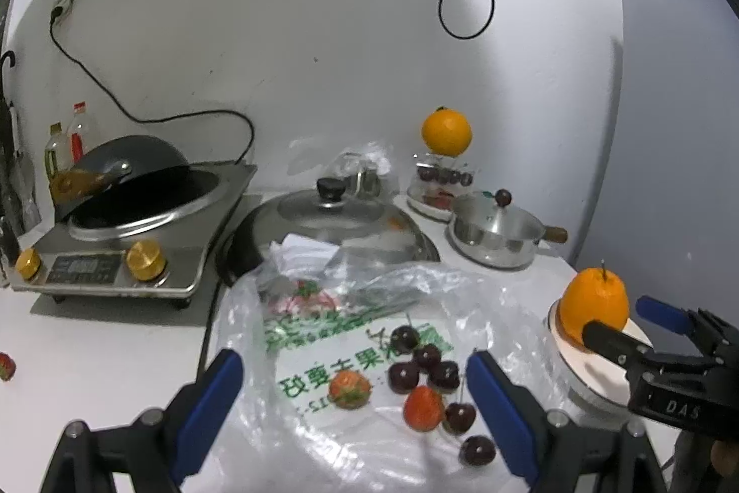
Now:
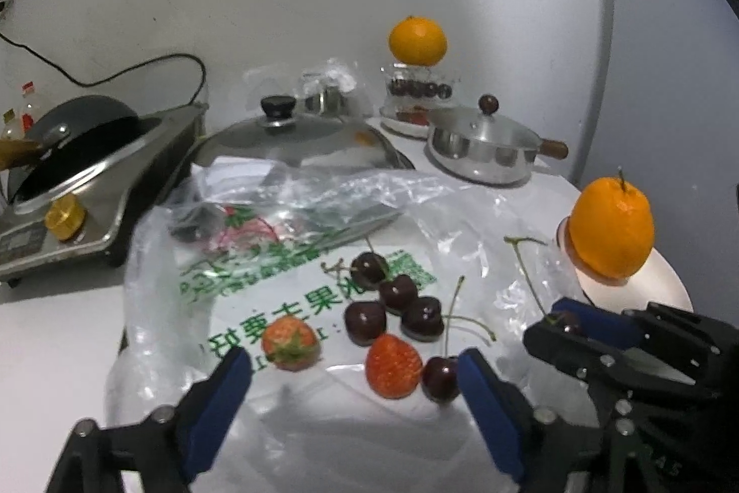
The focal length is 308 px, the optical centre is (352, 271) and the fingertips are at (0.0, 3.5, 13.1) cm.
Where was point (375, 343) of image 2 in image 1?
[412, 392]
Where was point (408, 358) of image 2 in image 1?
[437, 402]
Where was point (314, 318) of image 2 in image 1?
[363, 372]
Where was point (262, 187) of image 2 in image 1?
[328, 268]
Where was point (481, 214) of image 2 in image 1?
[490, 301]
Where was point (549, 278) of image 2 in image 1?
[537, 350]
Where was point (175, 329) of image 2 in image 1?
[267, 374]
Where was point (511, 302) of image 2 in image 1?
[508, 367]
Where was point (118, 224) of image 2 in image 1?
[199, 278]
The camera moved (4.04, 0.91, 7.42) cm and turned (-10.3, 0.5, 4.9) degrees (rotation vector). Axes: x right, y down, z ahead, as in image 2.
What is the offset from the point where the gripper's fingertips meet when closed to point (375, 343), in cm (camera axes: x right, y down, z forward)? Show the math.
Match in image 1: (412, 392)
Lens distortion: too large to triangulate
Estimated depth ≈ 16.1 cm
Right of the camera = (x − centre x) × depth ÷ focal length = (375 − 352) × 16.1 ÷ 308 = 1.2 cm
Down from the camera = (y − centre y) × depth ÷ focal length = (343 − 271) × 16.1 ÷ 308 = 3.8 cm
Offset = (right, down, depth) − fingertips = (1.2, 3.8, 16.1) − (0.0, 3.5, 13.1) = (1.2, 0.3, 3.0) cm
Between the fingers? no
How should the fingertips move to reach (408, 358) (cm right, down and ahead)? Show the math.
Match in image 1: (437, 402)
Lens distortion: too large to triangulate
Estimated depth ≈ 15.7 cm
Right of the camera ≈ 3.0 cm
Down from the camera ≈ 4.6 cm
Offset = (right, down, depth) − fingertips = (3.0, 4.6, 15.7) − (0.0, 3.5, 13.1) = (3.0, 1.1, 2.6) cm
Between the fingers? no
